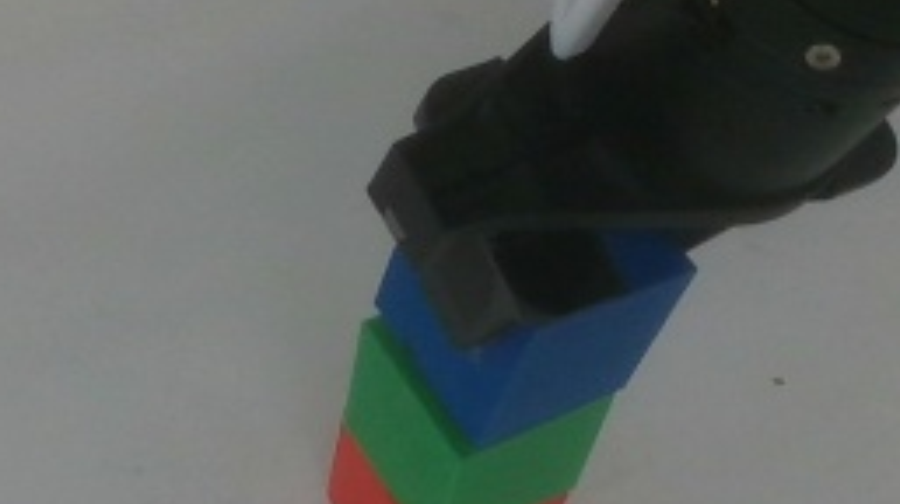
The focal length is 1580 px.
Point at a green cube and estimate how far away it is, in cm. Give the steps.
Pixel: (460, 484)
Endpoints: (348, 416), (567, 490)
Size in the image = sqrt((567 - 348)^2 + (490 - 416)^2) = 231 px
True size: about 6.4 cm
Distance = focal length * true size / size in the image = 1580 * 6.4 / 231 = 43.8 cm
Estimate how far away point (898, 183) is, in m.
0.608
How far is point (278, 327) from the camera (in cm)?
55.5
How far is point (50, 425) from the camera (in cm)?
52.6
